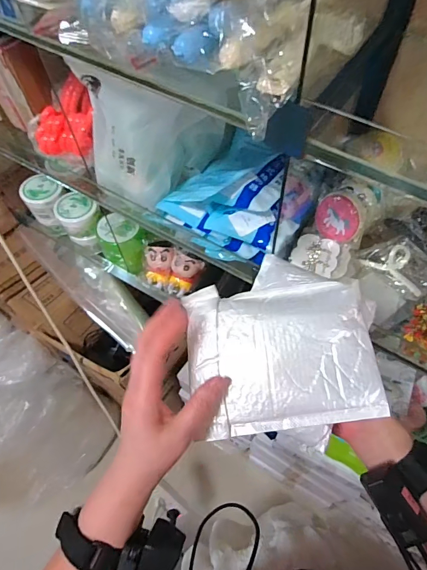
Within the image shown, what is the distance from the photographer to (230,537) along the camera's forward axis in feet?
2.158

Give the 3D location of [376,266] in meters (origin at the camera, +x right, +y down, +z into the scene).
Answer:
(0.246, -0.027, 0.541)

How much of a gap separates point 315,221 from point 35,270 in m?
0.831

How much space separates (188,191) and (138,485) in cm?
43.3

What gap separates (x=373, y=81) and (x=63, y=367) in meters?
1.082

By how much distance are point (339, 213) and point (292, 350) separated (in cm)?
29.3

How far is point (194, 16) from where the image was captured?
0.335 meters

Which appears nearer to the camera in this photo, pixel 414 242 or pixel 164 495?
pixel 414 242

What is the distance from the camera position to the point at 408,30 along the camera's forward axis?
46.1cm

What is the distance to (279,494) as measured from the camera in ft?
3.755

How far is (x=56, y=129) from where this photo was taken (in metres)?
0.702

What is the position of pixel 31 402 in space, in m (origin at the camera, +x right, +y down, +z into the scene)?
(-0.512, 0.338, 1.042)

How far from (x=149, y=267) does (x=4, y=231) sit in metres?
0.514

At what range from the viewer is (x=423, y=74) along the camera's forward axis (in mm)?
476

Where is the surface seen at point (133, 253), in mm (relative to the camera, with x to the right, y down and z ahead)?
(-179, -66, 866)

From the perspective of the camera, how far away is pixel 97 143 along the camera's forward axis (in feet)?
1.876

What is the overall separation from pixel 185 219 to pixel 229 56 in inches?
11.38

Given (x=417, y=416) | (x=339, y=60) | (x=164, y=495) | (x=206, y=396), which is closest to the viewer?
(x=206, y=396)

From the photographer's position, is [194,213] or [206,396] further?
[194,213]

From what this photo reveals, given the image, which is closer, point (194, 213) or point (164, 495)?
point (194, 213)

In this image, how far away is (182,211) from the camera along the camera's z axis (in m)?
0.599

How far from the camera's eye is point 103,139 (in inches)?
21.85

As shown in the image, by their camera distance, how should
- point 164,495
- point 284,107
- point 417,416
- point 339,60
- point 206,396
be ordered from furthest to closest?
1. point 164,495
2. point 417,416
3. point 339,60
4. point 284,107
5. point 206,396
